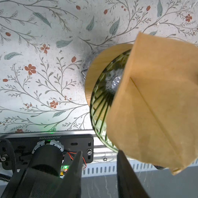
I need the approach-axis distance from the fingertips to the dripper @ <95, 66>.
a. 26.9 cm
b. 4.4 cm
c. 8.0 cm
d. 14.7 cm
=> c
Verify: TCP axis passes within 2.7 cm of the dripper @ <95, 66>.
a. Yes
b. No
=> b
